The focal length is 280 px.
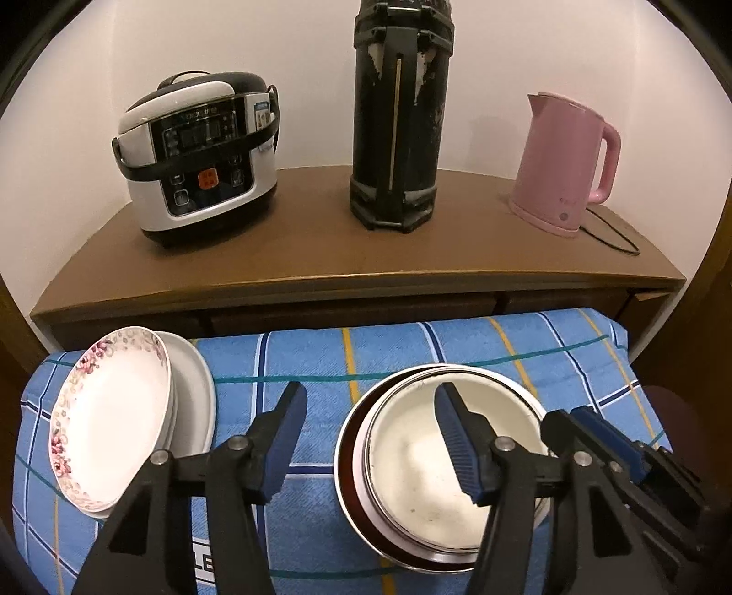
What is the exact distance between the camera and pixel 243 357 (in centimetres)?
23.8

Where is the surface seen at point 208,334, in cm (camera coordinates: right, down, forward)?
(-18.0, 2.3, 28.0)

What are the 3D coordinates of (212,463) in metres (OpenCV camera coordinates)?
(-0.045, 0.043, 0.064)

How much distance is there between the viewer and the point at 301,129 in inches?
18.74

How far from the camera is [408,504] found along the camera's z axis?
0.139 meters

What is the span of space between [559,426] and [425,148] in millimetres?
292

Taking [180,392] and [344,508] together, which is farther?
[180,392]

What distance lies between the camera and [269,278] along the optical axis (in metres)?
0.250

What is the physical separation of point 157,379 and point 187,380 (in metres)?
0.032

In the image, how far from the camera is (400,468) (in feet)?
0.511

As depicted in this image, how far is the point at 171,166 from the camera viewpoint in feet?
0.674

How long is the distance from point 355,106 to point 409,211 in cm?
14.5

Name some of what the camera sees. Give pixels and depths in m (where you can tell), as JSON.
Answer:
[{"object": "blue checked cloth", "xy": [320, 353], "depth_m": 0.248}, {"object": "larger dark-rimmed bowl", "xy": [350, 462], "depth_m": 0.127}, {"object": "white bowl", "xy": [412, 462], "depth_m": 0.160}, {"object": "floral plate", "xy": [110, 412]}, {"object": "wooden counter", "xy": [320, 238], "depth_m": 0.305}, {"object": "pink kettle", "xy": [567, 160], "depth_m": 0.301}]

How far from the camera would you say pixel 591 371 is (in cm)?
23.9

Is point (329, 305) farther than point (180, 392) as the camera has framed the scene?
Yes

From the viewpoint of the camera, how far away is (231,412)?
19.8 cm

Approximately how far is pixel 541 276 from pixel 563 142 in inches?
9.12

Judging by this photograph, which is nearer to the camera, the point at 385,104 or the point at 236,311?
the point at 385,104
